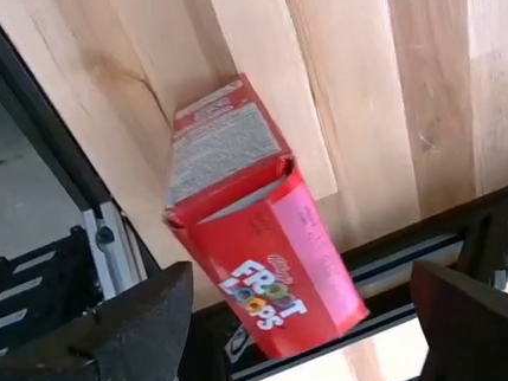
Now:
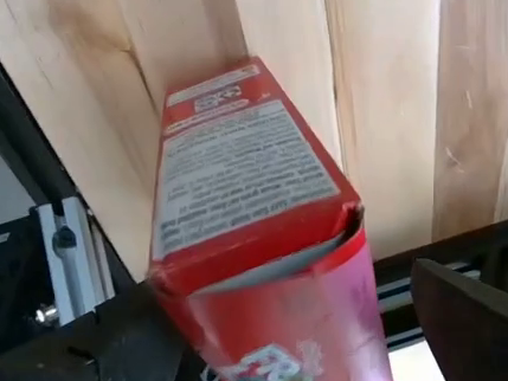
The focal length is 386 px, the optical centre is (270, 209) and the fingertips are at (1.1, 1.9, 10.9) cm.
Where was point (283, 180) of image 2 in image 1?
[248, 150]
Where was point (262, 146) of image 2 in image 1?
[237, 133]
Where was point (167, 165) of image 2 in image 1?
[174, 157]
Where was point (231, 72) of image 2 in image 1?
[223, 88]
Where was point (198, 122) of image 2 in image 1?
[197, 126]
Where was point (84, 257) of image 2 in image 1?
[121, 249]
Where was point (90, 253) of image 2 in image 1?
[126, 247]
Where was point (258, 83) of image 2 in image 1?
[241, 93]
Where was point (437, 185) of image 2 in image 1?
[417, 168]
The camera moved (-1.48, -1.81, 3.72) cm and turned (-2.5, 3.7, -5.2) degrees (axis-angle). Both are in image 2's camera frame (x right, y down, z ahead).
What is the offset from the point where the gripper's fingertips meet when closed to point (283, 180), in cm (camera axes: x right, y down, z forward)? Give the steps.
In image 1: (248, 150)
Lens distortion: small
Without the rotation = (248, 150) rotated by (2.5, -3.7, 5.2) degrees = (229, 129)
Parallax in x = 229 − 283 = -54 px
Pixels from centre = 229 − 270 = -41 px
Depth = (focal length × move right − pixels from centre × move ahead) / parallax = (386 × (-1.48) − (-41) × 3.72) / (-54) = (-571.28 − (-152.52)) / (-54) = -418.76 / (-54) = 7.8 cm
Right of the camera = (x − centre x) × depth / focal length = (283 − 270) × 7.8 / 386 = 0.3 cm
Down from the camera = (y − centre y) × depth / focal length = (180 − 209) × 7.8 / 386 = -0.6 cm
From the fingertips = (right, down, depth) − fingertips = (0.3, -0.6, 7.8) − (1.1, 1.9, 10.9) = (-0.8, -2.5, -3.1) cm
Is that point where the fingertips would close? no
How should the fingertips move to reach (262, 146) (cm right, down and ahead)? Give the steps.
In image 1: (237, 133)
Lens distortion: small
Without the rotation = (237, 133) rotated by (2.5, -3.7, 5.2) degrees = (219, 111)
Parallax in x = 219 − 262 = -43 px
Pixels from centre = 219 − 270 = -51 px
Depth = (focal length × move right − pixels from centre × move ahead) / parallax = (386 × (-1.48) − (-51) × 3.72) / (-43) = (-571.28 − (-189.72)) / (-43) = -381.56 / (-43) = 8.9 cm
Right of the camera = (x − centre x) × depth / focal length = (262 − 270) × 8.9 / 386 = -0.2 cm
Down from the camera = (y − centre y) × depth / focal length = (146 − 209) × 8.9 / 386 = -1.5 cm
From the fingertips = (right, down, depth) − fingertips = (-0.2, -1.5, 8.9) − (1.1, 1.9, 10.9) = (-1.3, -3.4, -2.0) cm
Is that point where the fingertips would close? no
